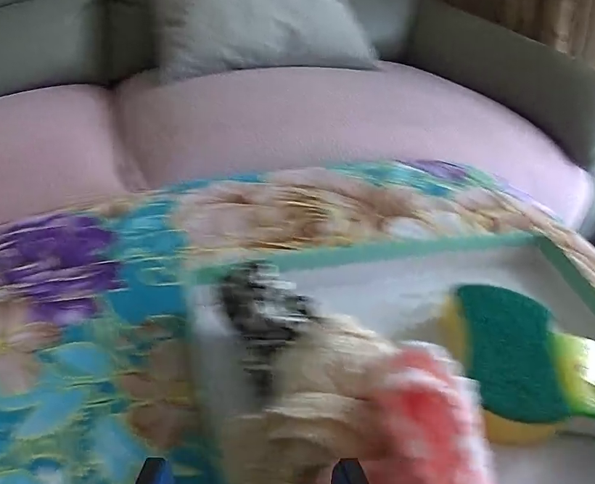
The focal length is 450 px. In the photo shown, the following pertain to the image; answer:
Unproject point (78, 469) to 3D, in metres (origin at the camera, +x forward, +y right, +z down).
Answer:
(0.176, -0.106, 0.106)

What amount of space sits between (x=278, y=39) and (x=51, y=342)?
0.673 metres

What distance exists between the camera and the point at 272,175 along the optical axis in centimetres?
43.4

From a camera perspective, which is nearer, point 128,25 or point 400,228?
point 400,228

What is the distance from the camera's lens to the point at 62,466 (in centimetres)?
17.6

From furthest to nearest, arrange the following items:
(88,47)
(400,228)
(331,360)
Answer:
(88,47) > (400,228) > (331,360)

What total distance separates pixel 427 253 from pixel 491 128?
0.477 m

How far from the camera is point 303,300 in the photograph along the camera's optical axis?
23.6 cm

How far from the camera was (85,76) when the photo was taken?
815 mm

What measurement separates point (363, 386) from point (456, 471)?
5.4cm

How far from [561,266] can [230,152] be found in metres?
0.353

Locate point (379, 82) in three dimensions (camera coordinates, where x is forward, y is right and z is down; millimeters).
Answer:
(745, 145, -286)

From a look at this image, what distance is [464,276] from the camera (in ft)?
1.047

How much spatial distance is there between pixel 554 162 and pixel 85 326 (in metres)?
0.768

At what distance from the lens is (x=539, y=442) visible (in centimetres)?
21.3

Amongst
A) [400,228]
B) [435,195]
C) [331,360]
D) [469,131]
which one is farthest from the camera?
[469,131]

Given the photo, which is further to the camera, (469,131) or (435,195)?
(469,131)

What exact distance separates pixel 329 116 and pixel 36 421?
506 millimetres

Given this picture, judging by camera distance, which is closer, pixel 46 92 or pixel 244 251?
pixel 244 251

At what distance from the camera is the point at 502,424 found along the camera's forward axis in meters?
0.199

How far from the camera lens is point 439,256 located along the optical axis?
31.3 centimetres

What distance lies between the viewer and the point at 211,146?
501 mm

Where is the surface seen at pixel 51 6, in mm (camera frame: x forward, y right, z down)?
(743, -475, -533)
